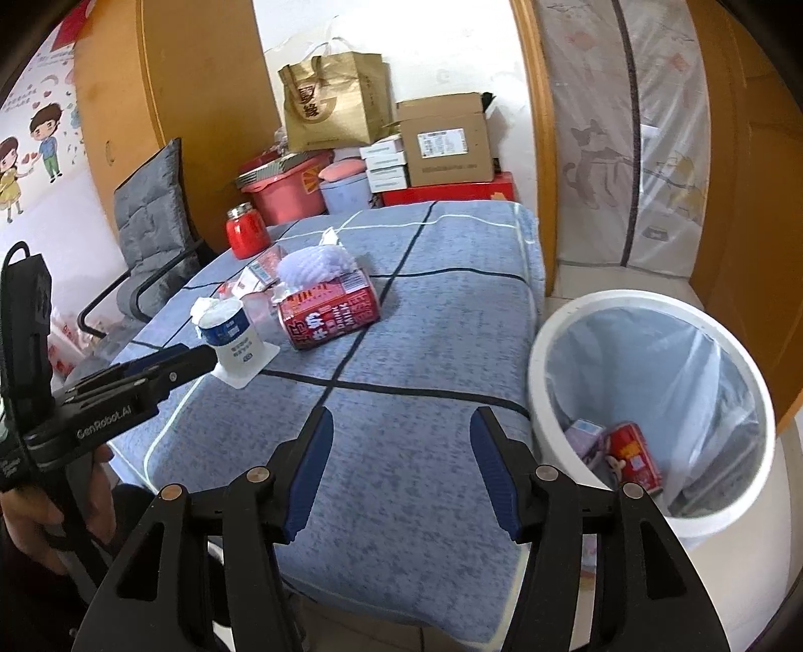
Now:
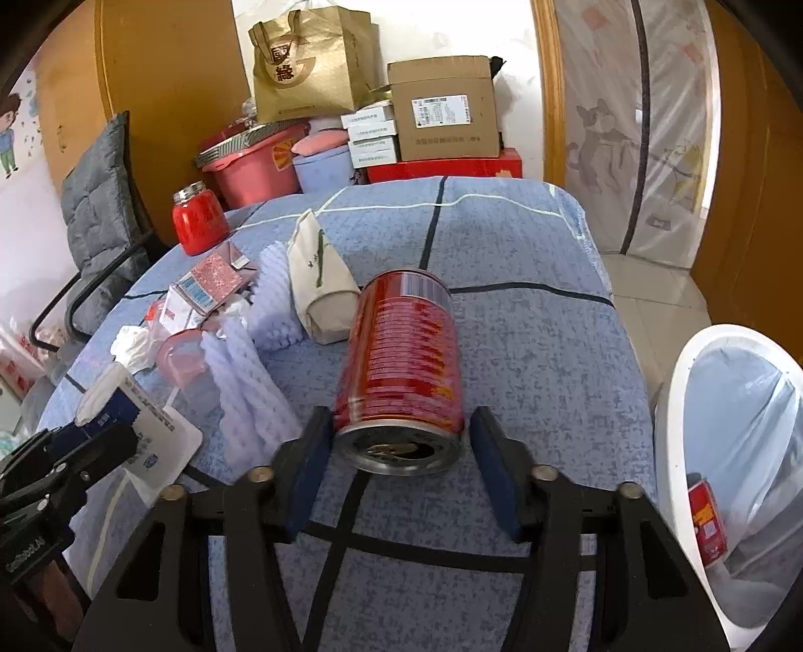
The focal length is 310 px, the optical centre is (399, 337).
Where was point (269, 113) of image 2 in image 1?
[299, 144]
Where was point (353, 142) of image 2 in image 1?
[370, 170]
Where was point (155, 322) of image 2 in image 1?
[227, 293]
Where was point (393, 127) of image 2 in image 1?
[402, 157]
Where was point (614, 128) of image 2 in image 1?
[607, 146]
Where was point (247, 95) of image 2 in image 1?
[278, 125]
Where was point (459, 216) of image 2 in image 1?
[434, 231]
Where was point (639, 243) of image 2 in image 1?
[637, 254]
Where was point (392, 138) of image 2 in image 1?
[402, 167]
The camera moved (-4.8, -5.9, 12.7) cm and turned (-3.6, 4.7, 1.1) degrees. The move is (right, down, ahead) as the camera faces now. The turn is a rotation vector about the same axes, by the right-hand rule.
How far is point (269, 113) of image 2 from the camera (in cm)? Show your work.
Match in image 1: (299, 144)
Lens distortion: too large to triangulate
Estimated depth: about 60.6 cm
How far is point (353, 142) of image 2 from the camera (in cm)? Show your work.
Match in image 1: (370, 170)
Lens distortion: too large to triangulate
Estimated depth: about 66.1 cm
